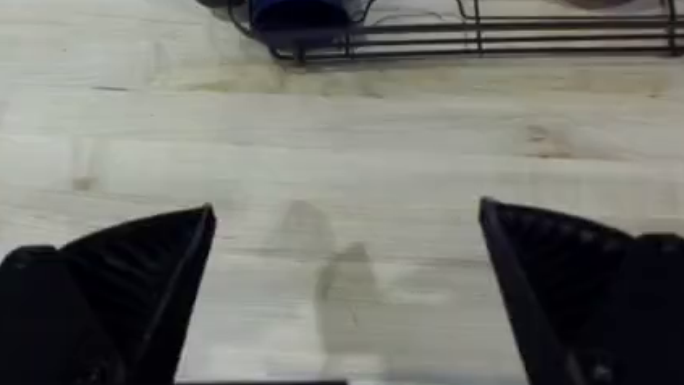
distance camera to the rack @ (544, 10): 50.1 centimetres
the surface at (222, 266) depth estimate: 47.7 centimetres
3D dist the rack @ (544, 10) to the surface at (421, 112): 14.0 centimetres
the surface at (320, 88) depth from viewpoint: 49.9 centimetres
range to the surface at (502, 44): 49.8 centimetres
3D dist the surface at (502, 44) to the surface at (312, 376): 31.2 centimetres
